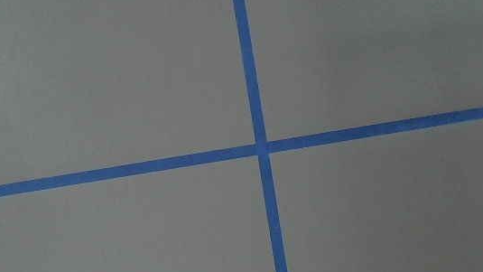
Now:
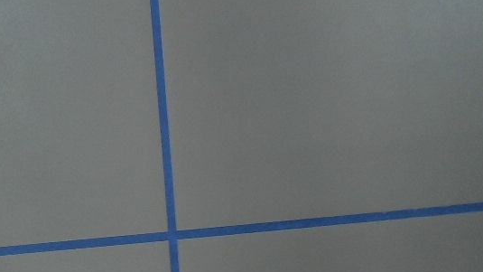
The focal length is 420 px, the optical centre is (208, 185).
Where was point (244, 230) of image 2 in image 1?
[354, 135]
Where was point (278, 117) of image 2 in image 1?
out of view
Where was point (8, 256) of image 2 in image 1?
[52, 189]
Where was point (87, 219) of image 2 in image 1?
[149, 135]
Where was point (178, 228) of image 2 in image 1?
[268, 139]
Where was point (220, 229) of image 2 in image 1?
[323, 135]
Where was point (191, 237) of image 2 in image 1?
[286, 148]
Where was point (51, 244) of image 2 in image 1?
[105, 170]
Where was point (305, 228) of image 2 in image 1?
[433, 126]
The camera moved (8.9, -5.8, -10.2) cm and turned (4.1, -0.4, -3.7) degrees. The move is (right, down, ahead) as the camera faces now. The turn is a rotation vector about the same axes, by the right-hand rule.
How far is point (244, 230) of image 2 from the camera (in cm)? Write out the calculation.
Match in image 1: (354, 135)
Lens distortion: small
Corrected for the turn = (354, 135) rotated by (-4.1, 0.4, 3.7) degrees = (358, 175)
Disparity in x = 358 − 244 = 114 px
Pixels from centre = 358 − 208 = 150 px
Depth = (focal length × move right − pixels from centre × move ahead) / disparity = (420 × 8.9 − 150 × (-10.2)) / 114 = (3738 − (-1530)) / 114 = 5268 / 114 = 46.2 cm
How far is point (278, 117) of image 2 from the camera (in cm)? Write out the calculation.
Match in image 1: out of view, so can't triangulate
Depth ≈ 46.6 cm
